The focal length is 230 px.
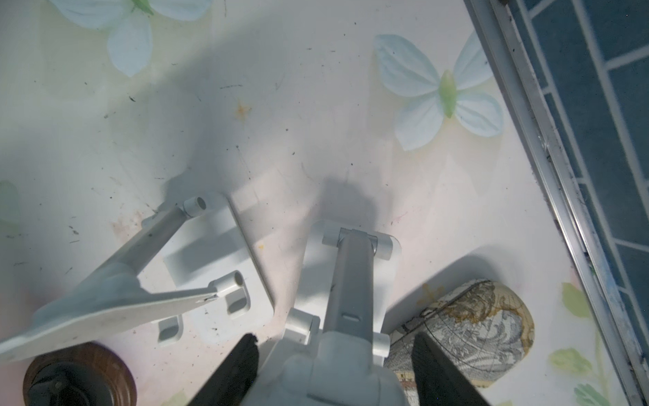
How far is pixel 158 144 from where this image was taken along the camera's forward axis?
0.626 feet

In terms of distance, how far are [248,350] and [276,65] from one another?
178mm

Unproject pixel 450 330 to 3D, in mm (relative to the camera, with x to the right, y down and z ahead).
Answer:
(94, 88, 166)

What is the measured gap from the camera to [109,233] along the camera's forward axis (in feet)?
0.651

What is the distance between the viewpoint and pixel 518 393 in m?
0.203

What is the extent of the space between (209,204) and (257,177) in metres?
0.042

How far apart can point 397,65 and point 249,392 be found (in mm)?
204

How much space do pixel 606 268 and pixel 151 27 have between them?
0.473 metres

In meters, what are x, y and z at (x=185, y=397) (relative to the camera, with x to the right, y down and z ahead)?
(-0.127, 0.166, 0.211)

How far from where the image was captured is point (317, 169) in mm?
189

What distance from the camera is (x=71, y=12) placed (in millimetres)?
184

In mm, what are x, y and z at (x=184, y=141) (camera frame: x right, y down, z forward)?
(-110, -45, 190)

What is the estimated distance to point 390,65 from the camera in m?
0.181

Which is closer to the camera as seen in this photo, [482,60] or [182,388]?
[482,60]

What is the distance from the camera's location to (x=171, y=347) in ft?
0.680

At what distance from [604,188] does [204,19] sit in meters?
0.367

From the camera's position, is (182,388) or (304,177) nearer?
(304,177)

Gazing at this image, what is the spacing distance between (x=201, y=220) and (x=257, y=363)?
0.131 metres

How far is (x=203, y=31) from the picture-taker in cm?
18.2

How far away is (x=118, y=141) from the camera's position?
0.191m

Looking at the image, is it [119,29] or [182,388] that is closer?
[119,29]
